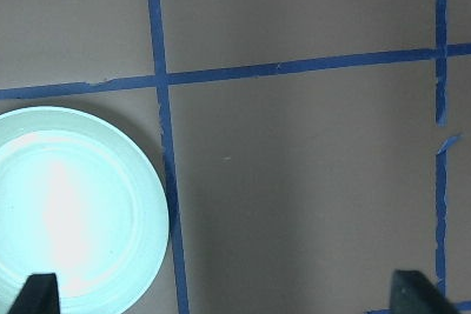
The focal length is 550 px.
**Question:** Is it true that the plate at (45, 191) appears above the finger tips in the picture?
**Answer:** Yes

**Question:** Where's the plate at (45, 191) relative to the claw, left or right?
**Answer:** left

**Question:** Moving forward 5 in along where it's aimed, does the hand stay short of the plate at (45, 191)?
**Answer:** Yes

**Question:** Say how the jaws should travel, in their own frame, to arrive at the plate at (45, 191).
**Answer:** Left by 5.4 in, down by 2.3 in and forward by 12.0 in

